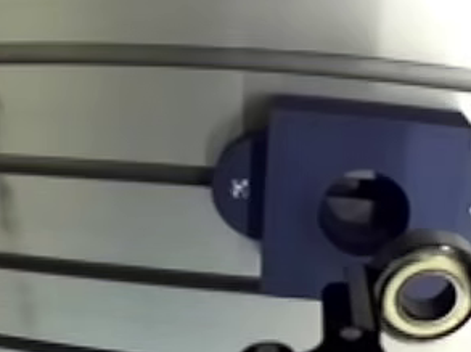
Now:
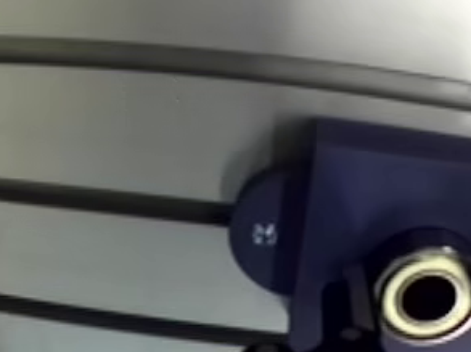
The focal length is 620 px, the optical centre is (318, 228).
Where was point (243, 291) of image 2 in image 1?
[226, 240]
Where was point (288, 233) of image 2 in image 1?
[257, 187]
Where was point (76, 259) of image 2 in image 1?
[96, 221]
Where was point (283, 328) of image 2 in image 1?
[257, 272]
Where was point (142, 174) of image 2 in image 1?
[147, 146]
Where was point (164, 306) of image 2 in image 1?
[168, 258]
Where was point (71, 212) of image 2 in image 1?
[92, 181]
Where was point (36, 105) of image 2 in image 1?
[64, 95]
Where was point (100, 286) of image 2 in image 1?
[115, 243]
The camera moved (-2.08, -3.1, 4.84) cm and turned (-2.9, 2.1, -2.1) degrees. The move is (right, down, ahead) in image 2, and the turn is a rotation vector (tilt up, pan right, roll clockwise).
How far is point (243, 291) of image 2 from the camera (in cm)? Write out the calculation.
Match in image 1: (226, 240)
Lens distortion: small
With the camera's turn undone = (226, 240) rotated by (2.9, -2.1, 2.1) degrees = (203, 205)
Shift in y = 205 - 291 = -86 px
Pixels from centre = 205 - 228 = -23 px
Depth = (focal length × move down - pixels from centre × move ahead) / shift = (620 × (-3.1) - (-23) × 4.84) / (-86) = (-1922 - (-111.32)) / (-86) = -1810.68 / (-86) = 21.1 cm
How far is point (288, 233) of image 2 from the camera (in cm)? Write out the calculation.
Match in image 1: (257, 187)
Lens distortion: small
With the camera's turn undone = (257, 187) rotated by (2.9, -2.1, 2.1) degrees = (236, 152)
Shift in y = 152 - 233 = -81 px
Pixels from centre = 152 - 228 = -76 px
Depth = (focal length × move down - pixels from centre × move ahead) / shift = (620 × (-3.1) - (-76) × 4.84) / (-81) = (-1922 - (-367.84)) / (-81) = -1554.16 / (-81) = 19.2 cm
